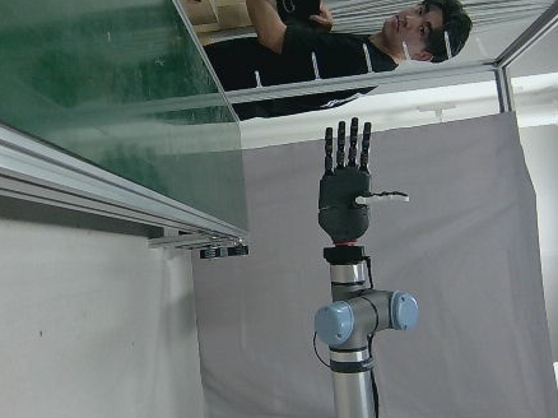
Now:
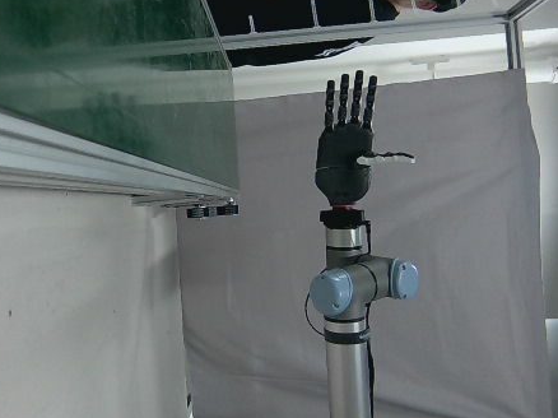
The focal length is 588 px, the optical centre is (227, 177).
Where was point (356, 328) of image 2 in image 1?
[359, 357]
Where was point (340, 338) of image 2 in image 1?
[345, 367]
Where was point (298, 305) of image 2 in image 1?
[309, 343]
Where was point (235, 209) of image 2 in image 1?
[245, 250]
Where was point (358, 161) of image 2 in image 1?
[357, 200]
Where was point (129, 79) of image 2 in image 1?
[137, 127]
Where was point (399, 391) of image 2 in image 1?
out of view
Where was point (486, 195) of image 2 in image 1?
[486, 232]
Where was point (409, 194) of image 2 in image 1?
[412, 233]
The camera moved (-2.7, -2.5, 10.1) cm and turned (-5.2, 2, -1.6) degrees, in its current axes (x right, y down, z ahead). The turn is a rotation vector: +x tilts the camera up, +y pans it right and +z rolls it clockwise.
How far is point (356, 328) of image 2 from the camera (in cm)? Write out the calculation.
In image 1: (359, 357)
Lens distortion: small
Corrected for the turn = (359, 357) rotated by (5.2, -2, 1.6) degrees = (331, 302)
Shift in y = 302 - 328 = -26 px
Pixels from centre = 302 - 177 = 125 px
Depth = (focal length * move down - pixels from centre * move ahead) / shift = (588 * (-2.5) - 125 * 10.1) / (-26) = (-1470 - 1262.5) / (-26) = -2732.5 / (-26) = 105.1 cm
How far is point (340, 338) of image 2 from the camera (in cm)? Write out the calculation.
In image 1: (345, 367)
Lens distortion: small
Corrected for the turn = (345, 367) rotated by (5.2, -2, 1.6) degrees = (317, 311)
Shift in y = 311 - 338 = -27 px
Pixels from centre = 311 - 177 = 134 px
Depth = (focal length * move down - pixels from centre * move ahead) / shift = (588 * (-2.5) - 134 * 10.1) / (-27) = (-1470 - 1353.4) / (-27) = -2823.4 / (-27) = 104.6 cm
